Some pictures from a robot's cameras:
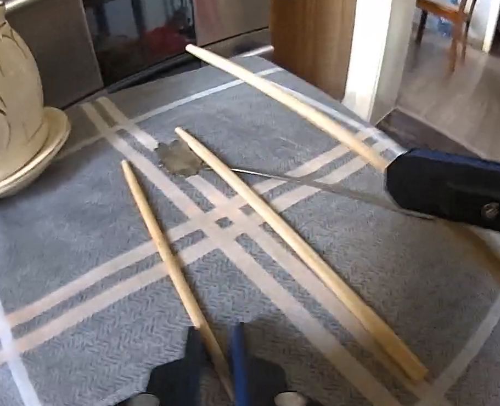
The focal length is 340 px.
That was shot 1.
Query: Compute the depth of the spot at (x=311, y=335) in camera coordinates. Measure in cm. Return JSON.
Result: {"result_cm": 12.4}
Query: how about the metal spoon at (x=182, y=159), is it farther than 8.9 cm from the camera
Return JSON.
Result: {"result": true}
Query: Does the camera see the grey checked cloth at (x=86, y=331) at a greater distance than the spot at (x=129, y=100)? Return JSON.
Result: {"result": false}
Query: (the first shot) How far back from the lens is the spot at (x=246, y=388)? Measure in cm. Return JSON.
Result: {"result_cm": 7.8}
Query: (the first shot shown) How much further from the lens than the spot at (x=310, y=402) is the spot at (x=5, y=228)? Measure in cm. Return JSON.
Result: {"result_cm": 9.0}
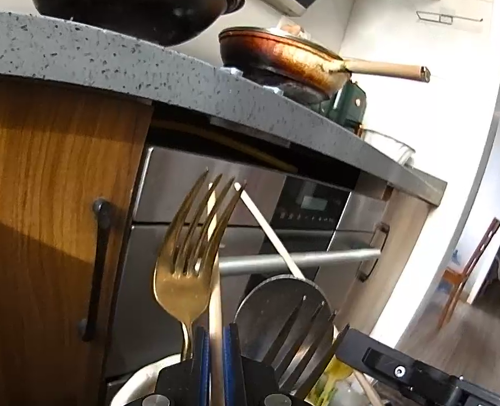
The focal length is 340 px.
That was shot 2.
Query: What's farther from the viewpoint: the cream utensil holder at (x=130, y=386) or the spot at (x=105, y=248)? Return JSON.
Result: {"result": "spot at (x=105, y=248)"}
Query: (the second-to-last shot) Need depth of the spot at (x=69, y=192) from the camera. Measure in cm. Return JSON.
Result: {"result_cm": 18.2}
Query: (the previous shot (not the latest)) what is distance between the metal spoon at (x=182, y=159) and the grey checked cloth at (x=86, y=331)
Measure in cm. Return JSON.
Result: {"result_cm": 11.2}
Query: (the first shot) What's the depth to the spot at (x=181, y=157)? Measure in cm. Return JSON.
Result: {"result_cm": 19.8}
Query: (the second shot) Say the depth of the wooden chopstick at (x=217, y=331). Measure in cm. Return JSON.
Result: {"result_cm": 11.3}
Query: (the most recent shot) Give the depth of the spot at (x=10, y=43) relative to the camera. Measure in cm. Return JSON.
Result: {"result_cm": 15.6}
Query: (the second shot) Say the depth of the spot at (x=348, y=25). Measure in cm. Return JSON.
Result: {"result_cm": 127.4}
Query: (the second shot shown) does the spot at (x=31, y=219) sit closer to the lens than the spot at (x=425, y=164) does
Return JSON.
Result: {"result": true}
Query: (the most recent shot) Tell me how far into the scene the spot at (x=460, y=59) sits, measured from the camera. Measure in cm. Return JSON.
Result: {"result_cm": 95.7}
